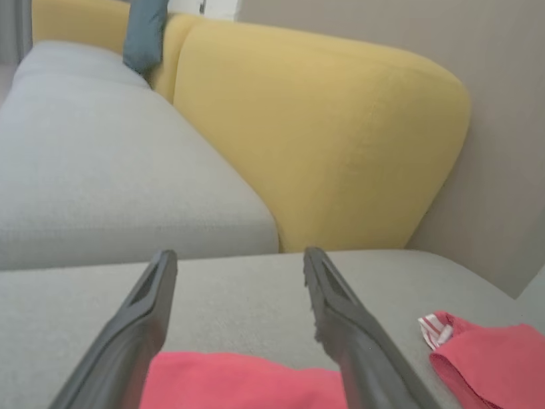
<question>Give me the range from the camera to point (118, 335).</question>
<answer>6.7 cm</answer>
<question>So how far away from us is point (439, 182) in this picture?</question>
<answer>71.7 cm</answer>
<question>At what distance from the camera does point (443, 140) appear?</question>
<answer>65.1 cm</answer>
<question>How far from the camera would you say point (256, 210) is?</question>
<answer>65.8 cm</answer>
